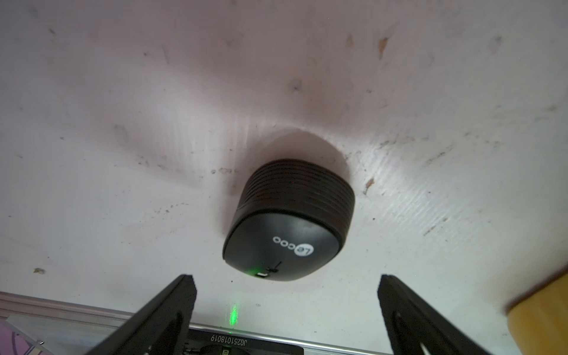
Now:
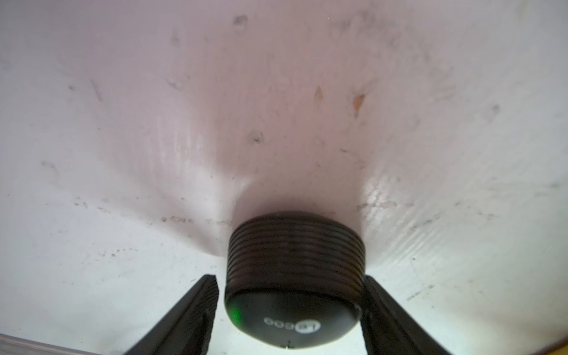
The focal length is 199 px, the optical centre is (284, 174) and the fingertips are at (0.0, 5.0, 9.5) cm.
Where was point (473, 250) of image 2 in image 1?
[482, 179]
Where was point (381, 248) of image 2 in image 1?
[401, 184]
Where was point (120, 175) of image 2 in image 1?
[178, 132]
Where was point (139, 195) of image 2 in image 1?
[193, 150]
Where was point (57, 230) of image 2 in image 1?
[122, 191]
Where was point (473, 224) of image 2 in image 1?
[481, 153]
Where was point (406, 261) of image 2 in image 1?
[422, 195]
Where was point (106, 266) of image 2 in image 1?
[160, 223]
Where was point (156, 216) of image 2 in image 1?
[206, 169]
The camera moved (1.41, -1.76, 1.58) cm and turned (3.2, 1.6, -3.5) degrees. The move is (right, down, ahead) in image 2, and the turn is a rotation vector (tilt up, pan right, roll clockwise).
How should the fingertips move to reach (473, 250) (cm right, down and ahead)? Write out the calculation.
Same point in image 1: (482, 179)
Lens distortion: small
Corrected for the turn = (482, 179) rotated by (-3.2, -1.6, 3.5) degrees = (471, 202)
Parallax in y = 202 - 250 = -48 px
Pixels from centre = 202 - 174 = 28 px
Depth = (focal length * move down - pixels from centre * move ahead) / parallax = (199 * (-1.76) - 28 * 1.58) / (-48) = (-350.24 - 44.24) / (-48) = -394.48 / (-48) = 8.2 cm
Right of the camera ≈ 7.8 cm
Down from the camera ≈ 2.9 cm
From the fingertips = (right, down, depth) - fingertips = (7.8, 2.9, 8.2) - (0.0, 5.0, 9.5) = (7.8, -2.1, -1.3) cm
Would closing now pinch that exact spot? no
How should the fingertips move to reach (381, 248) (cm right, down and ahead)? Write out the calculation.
Same point in image 1: (401, 184)
Lens distortion: small
Corrected for the turn = (401, 184) rotated by (-3.2, -1.6, 3.5) degrees = (393, 202)
Parallax in y = 202 - 248 = -46 px
Pixels from centre = 202 - 174 = 28 px
Depth = (focal length * move down - pixels from centre * move ahead) / parallax = (199 * (-1.76) - 28 * 1.58) / (-46) = (-350.24 - 44.24) / (-46) = -394.48 / (-46) = 8.6 cm
Right of the camera ≈ 4.2 cm
Down from the camera ≈ 3.0 cm
From the fingertips = (right, down, depth) - fingertips = (4.2, 3.0, 8.6) - (0.0, 5.0, 9.5) = (4.2, -2.0, -0.9) cm
Would closing now pinch that exact spot? no
